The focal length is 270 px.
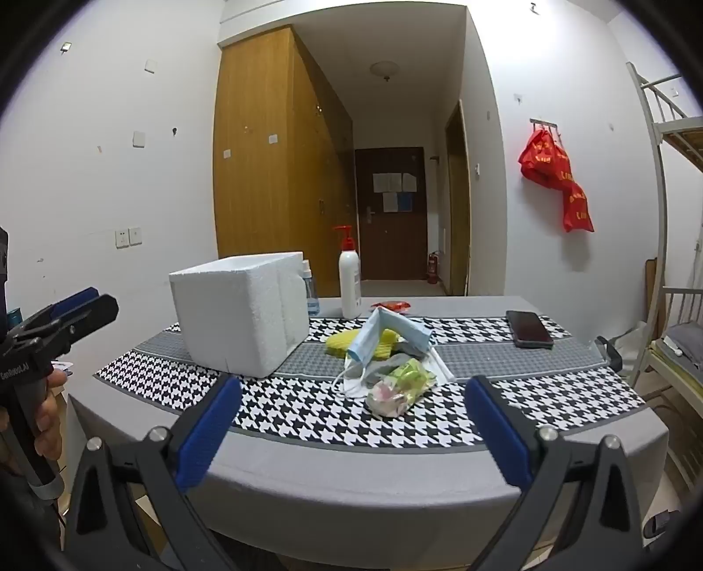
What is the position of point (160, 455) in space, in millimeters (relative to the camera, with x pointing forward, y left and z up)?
(52, 55, -45)

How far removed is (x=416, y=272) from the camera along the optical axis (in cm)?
407.9

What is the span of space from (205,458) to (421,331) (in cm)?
33.3

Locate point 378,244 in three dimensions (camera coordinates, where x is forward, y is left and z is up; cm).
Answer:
(406.2, -40.6, 82.6)

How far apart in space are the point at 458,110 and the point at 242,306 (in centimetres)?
249.3

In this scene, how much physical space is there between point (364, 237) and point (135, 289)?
3.414m

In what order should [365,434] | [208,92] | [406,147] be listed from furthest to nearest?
[406,147]
[208,92]
[365,434]

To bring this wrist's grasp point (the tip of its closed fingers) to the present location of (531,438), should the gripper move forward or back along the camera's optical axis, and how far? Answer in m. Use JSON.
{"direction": "back", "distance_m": 0.069}

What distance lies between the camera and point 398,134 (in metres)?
3.492

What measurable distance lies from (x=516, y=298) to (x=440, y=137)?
10.320 feet

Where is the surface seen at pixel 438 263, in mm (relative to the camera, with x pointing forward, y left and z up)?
(3837, -1273, 526)

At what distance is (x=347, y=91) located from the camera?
253.1 cm

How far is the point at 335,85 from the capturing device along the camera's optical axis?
2.365 meters

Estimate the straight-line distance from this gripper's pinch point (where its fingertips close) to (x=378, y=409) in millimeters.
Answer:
176

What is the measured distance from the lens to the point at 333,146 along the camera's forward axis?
2.533 m

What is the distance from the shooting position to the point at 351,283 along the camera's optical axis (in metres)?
0.565

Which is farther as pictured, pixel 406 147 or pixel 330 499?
pixel 406 147

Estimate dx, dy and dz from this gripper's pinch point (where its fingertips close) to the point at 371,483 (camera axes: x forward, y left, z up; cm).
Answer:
(6.6, -1.6, -12.5)

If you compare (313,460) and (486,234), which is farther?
(486,234)

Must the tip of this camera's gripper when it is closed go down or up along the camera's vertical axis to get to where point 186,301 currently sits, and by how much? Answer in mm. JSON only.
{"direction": "up", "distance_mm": 32}

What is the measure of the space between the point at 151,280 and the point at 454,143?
9.787ft

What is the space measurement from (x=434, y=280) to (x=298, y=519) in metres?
3.897

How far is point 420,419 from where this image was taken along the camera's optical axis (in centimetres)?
27.4

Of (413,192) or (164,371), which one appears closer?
(164,371)

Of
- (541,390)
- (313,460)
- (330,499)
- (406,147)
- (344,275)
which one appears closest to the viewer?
(330,499)

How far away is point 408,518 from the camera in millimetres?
166

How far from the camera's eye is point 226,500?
0.633ft
